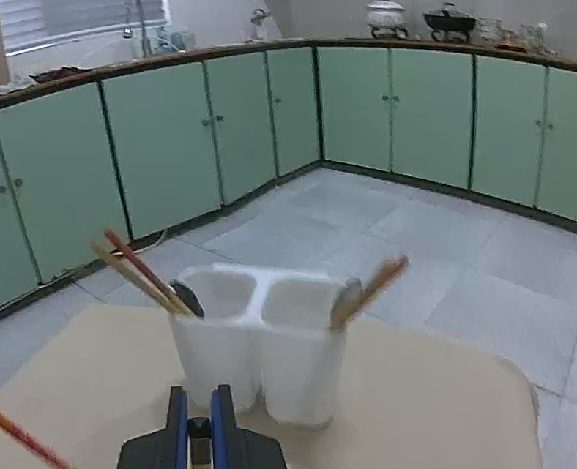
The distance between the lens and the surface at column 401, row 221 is six feet.
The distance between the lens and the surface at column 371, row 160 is eight feet.
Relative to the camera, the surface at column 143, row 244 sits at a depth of six feet.
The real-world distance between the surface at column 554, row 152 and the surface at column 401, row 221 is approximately three feet.
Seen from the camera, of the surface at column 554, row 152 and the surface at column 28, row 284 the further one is the surface at column 554, row 152.
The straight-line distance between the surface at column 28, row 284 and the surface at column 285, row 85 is five feet.
